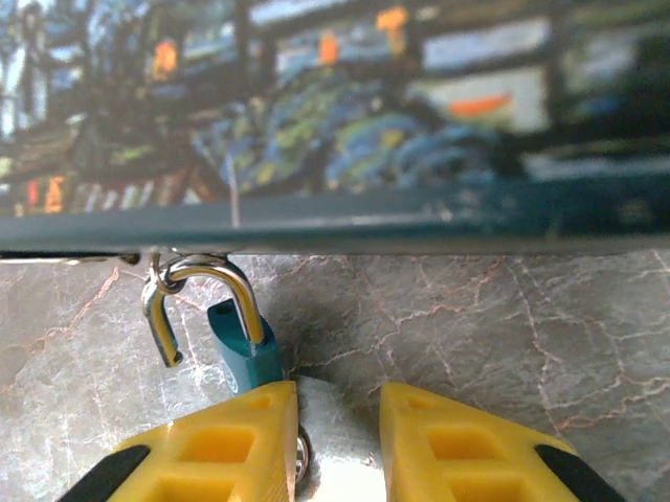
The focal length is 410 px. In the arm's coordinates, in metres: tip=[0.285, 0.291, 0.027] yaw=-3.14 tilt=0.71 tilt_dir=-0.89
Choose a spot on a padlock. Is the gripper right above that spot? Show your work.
Padlock: at (252, 365)
Spot straight below the gripper: (361, 390)
Error right in the picture ≈ -0.012 m
Error up in the picture ≈ 0.010 m
Picture right, in the arm's axes = (cos(yaw), sin(yaw)) = (cos(-3.14), sin(-3.14)) = (-1.000, -0.002)
Picture up, in the arm's axes = (-sin(yaw), cos(yaw)) = (0.002, -1.000)
Move = error right × picture right + error up × picture up = -0.012 × (-1.000, -0.002) + 0.010 × (0.002, -1.000) = (0.012, -0.010) m
Goal = tip + move = (0.285, 0.291) + (0.012, -0.010) = (0.297, 0.281) m
Length of the move = √(0.012² + (-0.010)²) = 0.016 m
Lined up (within 0.02 m)? 0.016 < 0.02, so yes
